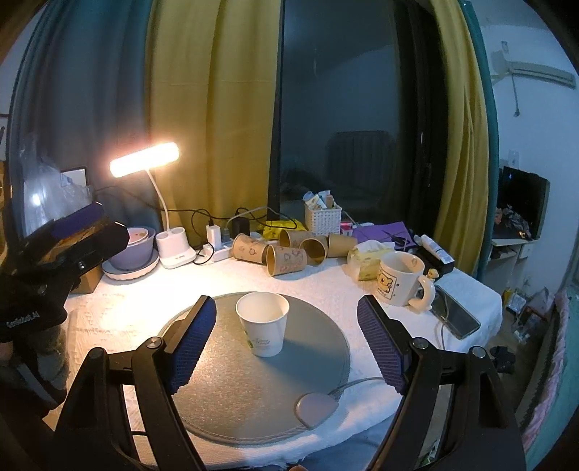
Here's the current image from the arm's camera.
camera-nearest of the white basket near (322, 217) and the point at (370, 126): the white basket near (322, 217)
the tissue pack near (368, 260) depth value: 0.49 metres
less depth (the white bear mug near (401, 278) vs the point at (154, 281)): the white bear mug near (401, 278)
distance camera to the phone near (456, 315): 0.34 metres
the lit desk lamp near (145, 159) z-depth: 0.37 metres
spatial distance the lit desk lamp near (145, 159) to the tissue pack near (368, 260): 0.54 metres
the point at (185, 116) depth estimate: 0.49 metres
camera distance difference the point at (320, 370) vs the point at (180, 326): 0.19 metres
